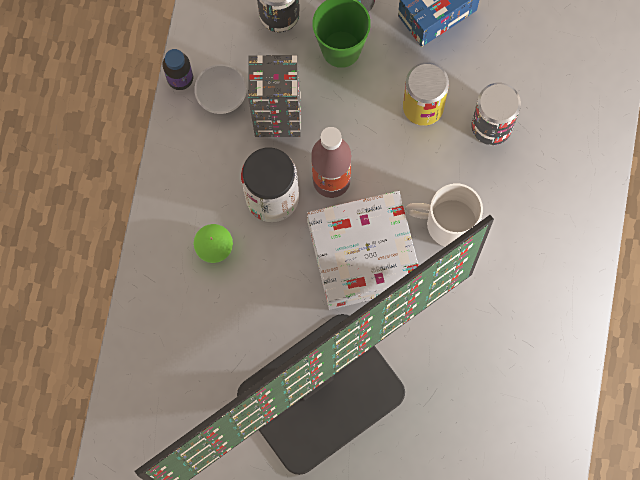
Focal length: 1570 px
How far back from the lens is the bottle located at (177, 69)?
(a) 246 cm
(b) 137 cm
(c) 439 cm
(a)
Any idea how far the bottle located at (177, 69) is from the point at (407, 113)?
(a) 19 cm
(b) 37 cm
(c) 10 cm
(b)
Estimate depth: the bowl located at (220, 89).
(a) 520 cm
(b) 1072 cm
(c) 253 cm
(c)
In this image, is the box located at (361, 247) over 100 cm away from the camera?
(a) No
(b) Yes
(b)
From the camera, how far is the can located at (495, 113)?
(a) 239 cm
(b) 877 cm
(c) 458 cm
(a)
